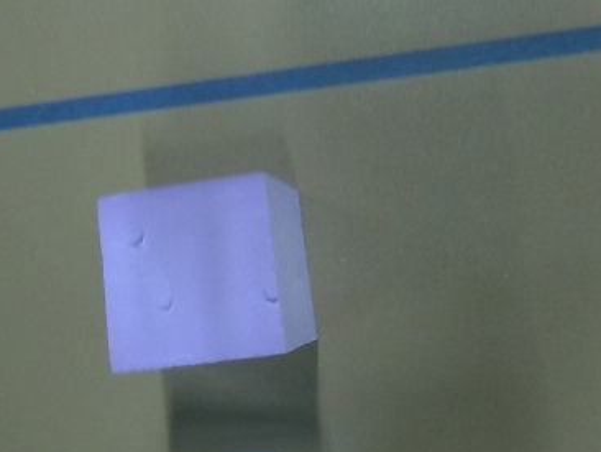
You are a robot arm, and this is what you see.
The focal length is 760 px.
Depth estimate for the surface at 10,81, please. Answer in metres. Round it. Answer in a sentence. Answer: In this image, the depth of the surface at 10,81 is roughly 0.34 metres.
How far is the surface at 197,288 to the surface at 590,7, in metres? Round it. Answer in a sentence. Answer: The actual distance between the surface at 197,288 and the surface at 590,7 is close to 0.19 metres.
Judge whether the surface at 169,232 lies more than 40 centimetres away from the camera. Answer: nope
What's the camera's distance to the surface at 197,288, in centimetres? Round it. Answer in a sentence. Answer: Measured from the camera, the surface at 197,288 is 26 centimetres away.
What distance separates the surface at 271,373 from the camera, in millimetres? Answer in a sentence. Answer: The surface at 271,373 is at a depth of 311 millimetres.
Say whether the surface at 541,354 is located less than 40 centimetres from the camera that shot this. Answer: yep
